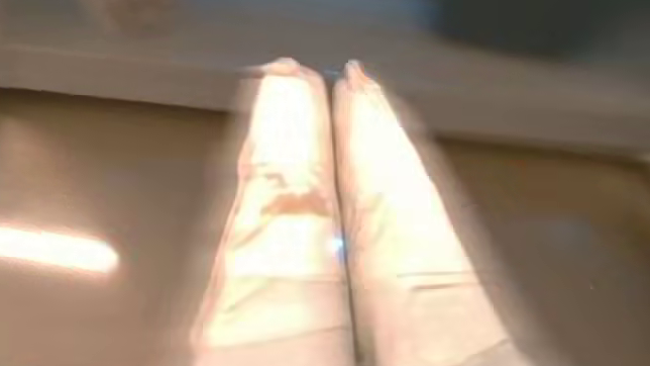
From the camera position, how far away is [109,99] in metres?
0.352

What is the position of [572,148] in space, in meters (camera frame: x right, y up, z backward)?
(0.121, 0.018, -0.334)

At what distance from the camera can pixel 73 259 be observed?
1.031 ft

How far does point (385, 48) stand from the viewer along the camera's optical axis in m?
0.313

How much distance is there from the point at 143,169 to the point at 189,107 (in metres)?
0.043

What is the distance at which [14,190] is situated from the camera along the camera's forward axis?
0.328 meters

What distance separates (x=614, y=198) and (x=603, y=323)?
0.208 ft

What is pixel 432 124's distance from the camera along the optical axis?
32.9cm

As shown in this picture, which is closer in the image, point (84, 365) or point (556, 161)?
point (84, 365)

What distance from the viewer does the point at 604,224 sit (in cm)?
33.2

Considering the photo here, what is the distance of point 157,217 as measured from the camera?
1.066ft

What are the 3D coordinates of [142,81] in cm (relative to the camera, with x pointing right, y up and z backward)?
(-9.2, 5.1, -32.1)

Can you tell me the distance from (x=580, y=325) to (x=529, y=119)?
0.096 meters

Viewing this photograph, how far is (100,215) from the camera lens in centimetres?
32.4

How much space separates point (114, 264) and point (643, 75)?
260 millimetres

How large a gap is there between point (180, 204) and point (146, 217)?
0.058ft

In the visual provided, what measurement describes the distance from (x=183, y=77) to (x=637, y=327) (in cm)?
23.9

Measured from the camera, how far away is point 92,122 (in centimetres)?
34.6

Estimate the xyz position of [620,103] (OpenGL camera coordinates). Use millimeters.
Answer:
(131, 36, -303)
